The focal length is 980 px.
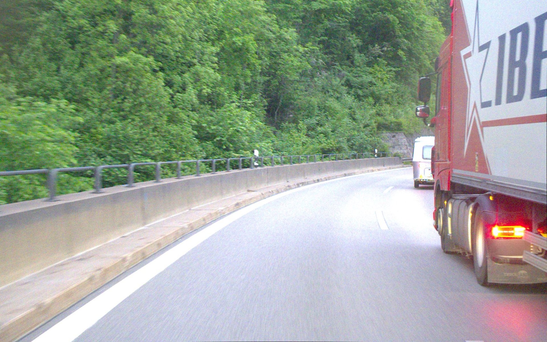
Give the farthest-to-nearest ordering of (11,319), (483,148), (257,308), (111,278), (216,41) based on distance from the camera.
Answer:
(216,41)
(483,148)
(111,278)
(257,308)
(11,319)

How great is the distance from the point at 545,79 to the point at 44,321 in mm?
4849

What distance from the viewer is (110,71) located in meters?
64.3

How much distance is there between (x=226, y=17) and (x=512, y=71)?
2156 inches

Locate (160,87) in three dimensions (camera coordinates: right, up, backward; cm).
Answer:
(-600, 433, -5282)

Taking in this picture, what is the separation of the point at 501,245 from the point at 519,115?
188 cm

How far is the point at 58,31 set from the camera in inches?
2147

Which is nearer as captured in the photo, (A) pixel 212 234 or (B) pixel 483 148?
(B) pixel 483 148

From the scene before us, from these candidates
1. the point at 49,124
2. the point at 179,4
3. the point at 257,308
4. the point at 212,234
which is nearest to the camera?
the point at 257,308

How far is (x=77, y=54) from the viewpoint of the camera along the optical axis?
54447 mm

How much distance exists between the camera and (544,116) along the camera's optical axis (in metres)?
8.79

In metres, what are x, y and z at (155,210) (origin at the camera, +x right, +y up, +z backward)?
(-2.08, -0.76, -17.48)

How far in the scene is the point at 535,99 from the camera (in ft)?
30.0

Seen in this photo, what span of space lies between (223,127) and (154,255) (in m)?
44.5

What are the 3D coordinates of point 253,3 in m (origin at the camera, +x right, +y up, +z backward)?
(-1.28, 11.61, -69.73)

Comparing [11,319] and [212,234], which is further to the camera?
[212,234]

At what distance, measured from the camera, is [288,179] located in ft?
131

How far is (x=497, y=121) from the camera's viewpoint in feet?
35.4

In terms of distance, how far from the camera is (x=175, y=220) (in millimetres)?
18733

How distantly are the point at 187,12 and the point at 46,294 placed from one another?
47790 millimetres

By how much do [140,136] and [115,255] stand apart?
38015 mm

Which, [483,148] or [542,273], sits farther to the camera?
[483,148]

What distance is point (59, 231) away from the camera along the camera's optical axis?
1134cm
